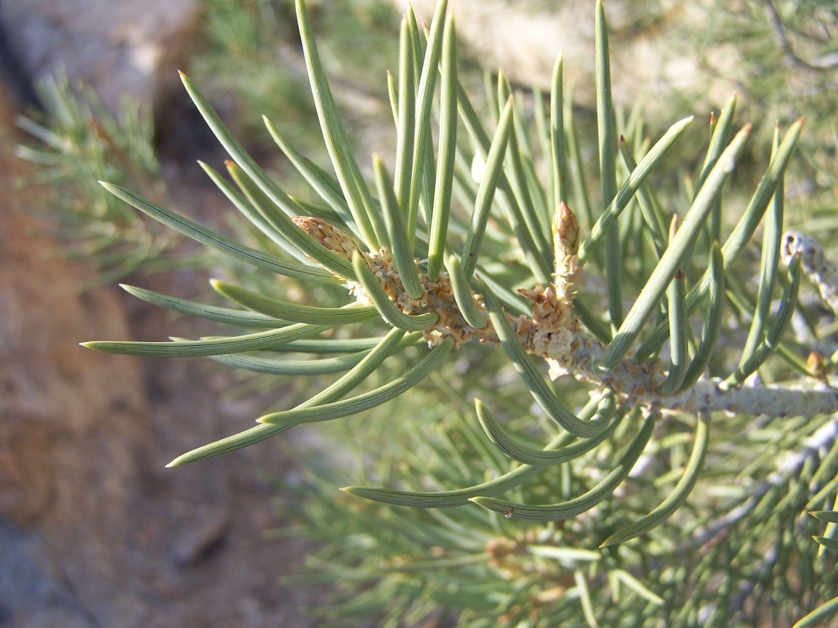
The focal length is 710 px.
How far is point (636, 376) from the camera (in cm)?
10.6
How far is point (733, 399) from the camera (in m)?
0.11
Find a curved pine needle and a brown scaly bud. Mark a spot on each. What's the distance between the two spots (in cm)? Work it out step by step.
Curved pine needle: pixel (445, 152), depth ≈ 8.5 cm
Brown scaly bud: pixel (566, 250), depth ≈ 9.9 cm
Offset in the image plane ≈ 2.0 cm
Depth offset = 9.9 − 8.5 = 1.4 cm
Straight-line distance = √(offset in the image plane² + depth offset²) = √(2.0² + 1.4²) = 2.4 cm
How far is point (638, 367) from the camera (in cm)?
10.6
